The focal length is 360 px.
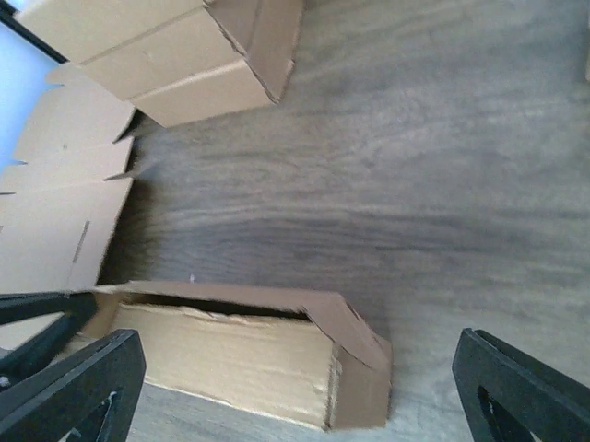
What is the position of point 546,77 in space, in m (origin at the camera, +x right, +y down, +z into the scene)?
(0.189, -0.107, 0.266)

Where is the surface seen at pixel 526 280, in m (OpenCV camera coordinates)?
(0.148, 0.038, 0.225)

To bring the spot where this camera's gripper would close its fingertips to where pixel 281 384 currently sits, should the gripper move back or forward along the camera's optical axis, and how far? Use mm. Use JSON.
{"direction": "forward", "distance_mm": 77}

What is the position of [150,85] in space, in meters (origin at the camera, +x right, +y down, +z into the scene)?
(-0.160, -0.153, 0.401)

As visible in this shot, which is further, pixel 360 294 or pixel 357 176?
pixel 357 176

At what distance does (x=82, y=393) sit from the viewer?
0.069m

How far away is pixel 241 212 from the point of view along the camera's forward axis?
36.4 centimetres

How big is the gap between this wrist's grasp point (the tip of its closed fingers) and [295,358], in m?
0.086

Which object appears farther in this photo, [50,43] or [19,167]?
[19,167]

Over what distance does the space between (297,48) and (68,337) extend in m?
0.365

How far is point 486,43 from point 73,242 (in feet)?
1.751

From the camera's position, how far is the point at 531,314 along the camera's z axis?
21.8cm

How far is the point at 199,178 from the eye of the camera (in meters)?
0.415

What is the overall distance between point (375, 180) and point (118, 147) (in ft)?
1.269

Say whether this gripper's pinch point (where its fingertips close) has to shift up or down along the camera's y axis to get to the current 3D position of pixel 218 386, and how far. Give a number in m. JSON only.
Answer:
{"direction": "down", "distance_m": 0.053}

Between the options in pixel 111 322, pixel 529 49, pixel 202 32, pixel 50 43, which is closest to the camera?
pixel 111 322

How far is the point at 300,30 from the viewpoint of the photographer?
424 mm

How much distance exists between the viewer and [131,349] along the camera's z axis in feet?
0.293

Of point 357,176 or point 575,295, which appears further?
point 357,176

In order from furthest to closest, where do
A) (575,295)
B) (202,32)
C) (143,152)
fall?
1. (143,152)
2. (202,32)
3. (575,295)

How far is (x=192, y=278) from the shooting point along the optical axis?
0.364m

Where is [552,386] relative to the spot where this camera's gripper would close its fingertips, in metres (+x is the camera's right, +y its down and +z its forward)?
(0.044, -0.005, -0.033)

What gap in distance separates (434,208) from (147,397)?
0.308 metres

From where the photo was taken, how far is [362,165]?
12.43 inches

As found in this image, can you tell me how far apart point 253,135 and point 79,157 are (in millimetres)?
342

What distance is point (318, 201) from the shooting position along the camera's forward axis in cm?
32.4

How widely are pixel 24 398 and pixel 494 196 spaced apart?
0.274 metres
